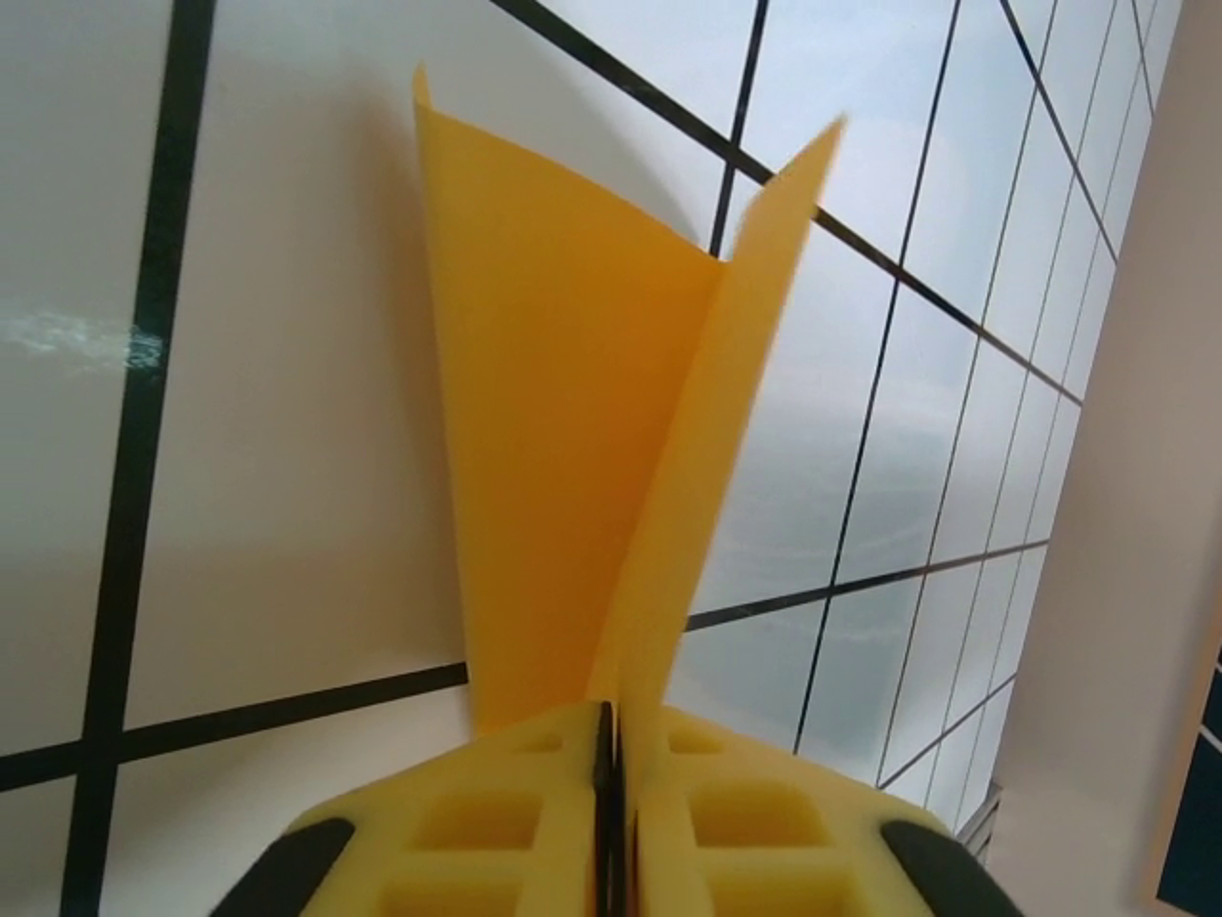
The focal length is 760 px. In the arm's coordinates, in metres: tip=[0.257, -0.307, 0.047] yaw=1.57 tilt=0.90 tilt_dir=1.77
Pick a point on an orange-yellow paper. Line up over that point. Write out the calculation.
Orange-yellow paper: at (573, 440)
Spot straight below the gripper: (428, 639)
Offset right in the picture ≈ 0.028 m
Offset up in the picture ≈ 0.027 m
Picture right, in the arm's axes = (cos(yaw), sin(yaw)) = (cos(1.57), sin(1.57)) = (0.001, 1.000)
Picture up, in the arm's axes = (-sin(yaw), cos(yaw)) = (-1.000, 0.001)
Move = offset right * picture right + offset up * picture up = 0.028 * (0.001, 1.000) + 0.027 * (-1.000, 0.001) = (-0.027, 0.028) m
Target = tip + move = (0.257, -0.307) + (-0.027, 0.028) = (0.230, -0.279) m
Length of the move = sqrt((-0.027)^2 + 0.028^2) = 0.039 m
Lined up before the move (within 0.02 m)? 0.039 >= 0.02, so no
